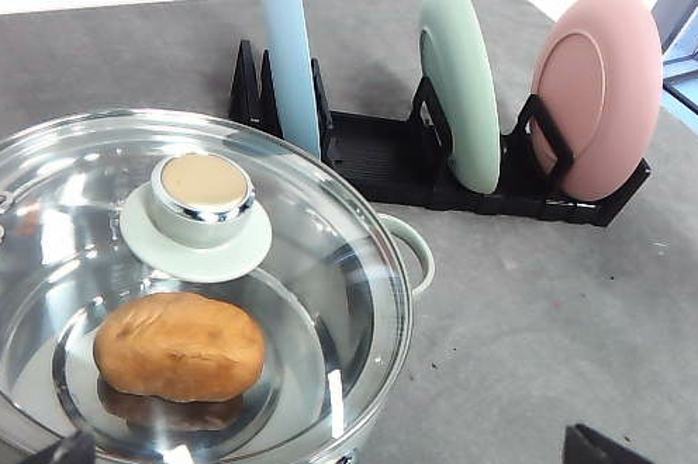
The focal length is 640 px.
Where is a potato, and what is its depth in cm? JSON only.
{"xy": [182, 348], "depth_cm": 34.4}
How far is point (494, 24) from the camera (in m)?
0.960
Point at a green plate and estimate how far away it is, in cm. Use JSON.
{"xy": [453, 52], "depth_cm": 52.3}
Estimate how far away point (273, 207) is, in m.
0.416
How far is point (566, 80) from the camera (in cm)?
62.5
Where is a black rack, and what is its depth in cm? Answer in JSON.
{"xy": [394, 159], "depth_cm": 66.2}
